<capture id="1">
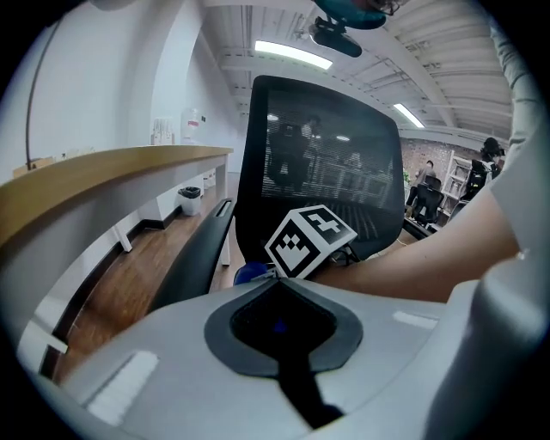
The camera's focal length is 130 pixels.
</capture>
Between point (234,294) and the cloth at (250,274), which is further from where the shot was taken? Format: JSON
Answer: {"estimate": "cloth at (250,274)"}
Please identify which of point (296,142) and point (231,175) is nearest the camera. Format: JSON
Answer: {"estimate": "point (296,142)"}
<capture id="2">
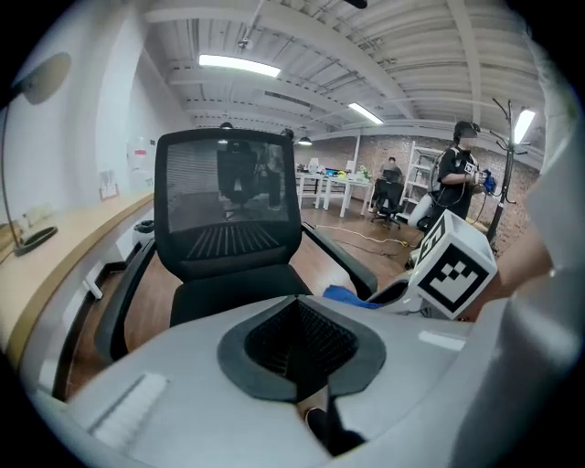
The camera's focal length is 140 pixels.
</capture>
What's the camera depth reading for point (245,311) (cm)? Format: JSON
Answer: {"estimate_cm": 8}
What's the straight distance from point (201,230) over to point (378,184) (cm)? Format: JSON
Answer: {"estimate_cm": 293}
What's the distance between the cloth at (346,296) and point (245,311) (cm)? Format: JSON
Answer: {"estimate_cm": 21}
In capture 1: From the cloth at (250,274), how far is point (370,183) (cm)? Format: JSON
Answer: {"estimate_cm": 39}
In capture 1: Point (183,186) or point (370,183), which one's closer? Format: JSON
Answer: {"estimate": "point (370,183)"}
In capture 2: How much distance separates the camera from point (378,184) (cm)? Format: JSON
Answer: {"estimate_cm": 237}
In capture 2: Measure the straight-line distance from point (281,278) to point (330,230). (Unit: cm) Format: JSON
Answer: {"estimate_cm": 174}
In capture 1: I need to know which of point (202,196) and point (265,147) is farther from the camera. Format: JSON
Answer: {"estimate": "point (202,196)"}
